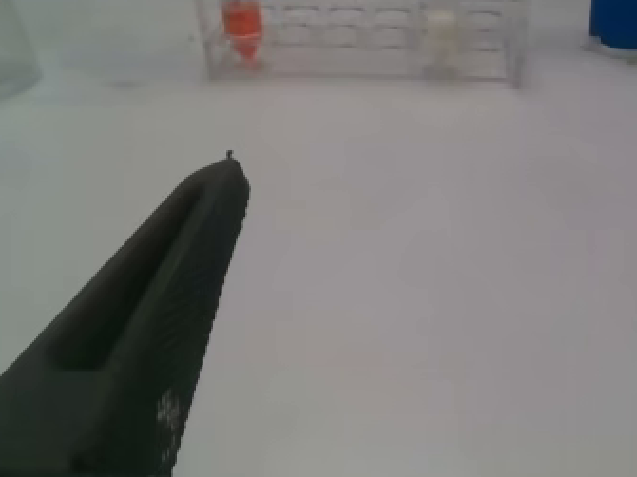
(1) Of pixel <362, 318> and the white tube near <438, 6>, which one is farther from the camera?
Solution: the white tube near <438, 6>
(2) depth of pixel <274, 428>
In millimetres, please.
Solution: about 257 mm
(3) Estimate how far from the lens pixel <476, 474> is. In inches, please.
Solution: about 9 in
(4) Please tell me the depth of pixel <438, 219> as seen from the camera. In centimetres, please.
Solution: about 34 cm
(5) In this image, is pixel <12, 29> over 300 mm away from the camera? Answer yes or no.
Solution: yes
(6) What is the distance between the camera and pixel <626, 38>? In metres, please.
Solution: about 0.46 m
